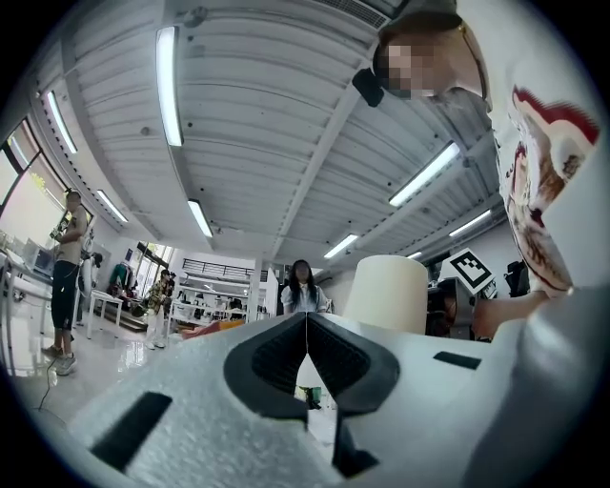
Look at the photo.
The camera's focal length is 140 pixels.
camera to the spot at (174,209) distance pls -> About 252 centimeters from the camera.
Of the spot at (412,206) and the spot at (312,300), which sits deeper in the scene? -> Farther: the spot at (412,206)
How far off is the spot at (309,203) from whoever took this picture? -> About 263 centimeters from the camera.
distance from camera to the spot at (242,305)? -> 423 centimeters.
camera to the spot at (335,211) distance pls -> 282 centimeters from the camera.
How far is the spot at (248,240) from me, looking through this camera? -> Approximately 392 centimeters.
